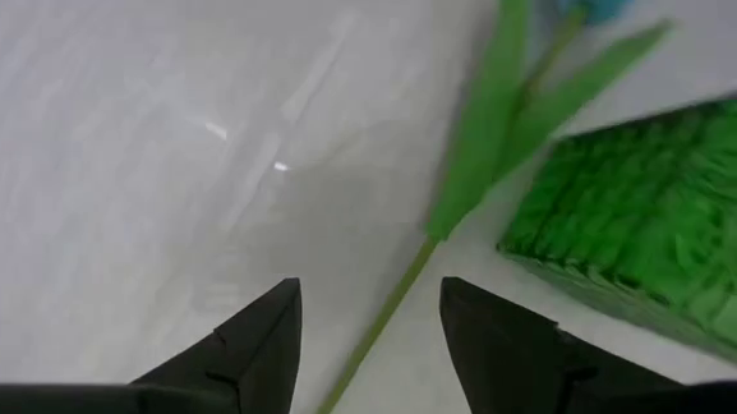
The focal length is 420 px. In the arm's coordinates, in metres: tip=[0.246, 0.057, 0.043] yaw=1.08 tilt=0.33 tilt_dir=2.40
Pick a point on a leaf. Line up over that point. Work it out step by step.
Leaf: at (483, 124)
Going straight down, the gripper lands at: (347, 277)
Error right in the image ≈ 0.049 m
Error up in the image ≈ 0.057 m
Image right, in the arm's axes = (cos(yaw), sin(yaw)) = (cos(1.08), sin(1.08)) = (0.471, 0.882)
Image up, in the arm's axes = (-sin(yaw), cos(yaw)) = (-0.882, 0.471)
Move = error right × image right + error up × image up = 0.049 × (0.471, 0.882) + 0.057 × (-0.882, 0.471) = (-0.027, 0.070) m
Target = tip + move = (0.246, 0.057) + (-0.027, 0.070) = (0.219, 0.127) m
Length of the move = √((-0.027)² + 0.070²) = 0.075 m
Lined up before moving (within 0.02 m)? 0.075 ≥ 0.02, so no
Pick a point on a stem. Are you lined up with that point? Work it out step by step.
Stem: at (360, 350)
Going straight down, the gripper lands at: (347, 277)
Error right in the image ≈ 0.005 m
Error up in the image ≈ -0.029 m
Image right, in the arm's axes = (cos(yaw), sin(yaw)) = (cos(1.08), sin(1.08)) = (0.471, 0.882)
Image up, in the arm's axes = (-sin(yaw), cos(yaw)) = (-0.882, 0.471)
Move = error right × image right + error up × image up = 0.005 × (0.471, 0.882) + (-0.029) × (-0.882, 0.471) = (0.028, -0.009) m
Target = tip + move = (0.246, 0.057) + (0.028, -0.009) = (0.274, 0.048) m
Length of the move = √(0.028² + (-0.009)²) = 0.029 m
Lined up (within 0.02 m)? 0.029 ≥ 0.02, so no
